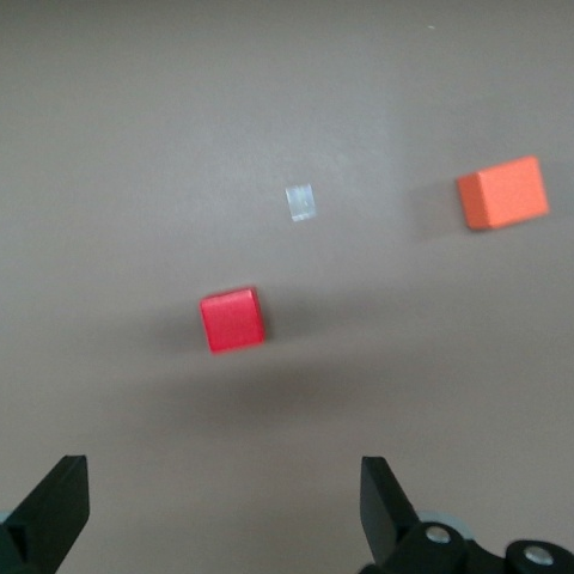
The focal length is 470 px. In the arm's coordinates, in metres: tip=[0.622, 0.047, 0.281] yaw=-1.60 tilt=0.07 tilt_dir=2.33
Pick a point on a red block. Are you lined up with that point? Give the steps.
Red block: at (232, 319)
Where the gripper would land: (257, 324)
Error right in the image ~ -0.021 m
Error up in the image ~ 0.004 m
Image right, in the arm's axes = (cos(yaw), sin(yaw)) = (cos(-1.60), sin(-1.60)) = (-0.029, -1.000)
Image up, in the arm's axes = (-sin(yaw), cos(yaw)) = (1.000, -0.029)
Move = error right * image right + error up * image up = -0.021 * (-0.029, -1.000) + 0.004 * (1.000, -0.029) = (0.005, 0.021) m
New position = tip + move = (0.622, 0.047) + (0.005, 0.021) = (0.627, 0.068) m
Length of the move = sqrt(0.005**2 + 0.021**2) = 0.022 m
Lined up (within 0.02 m)? 0.022 >= 0.02, so no
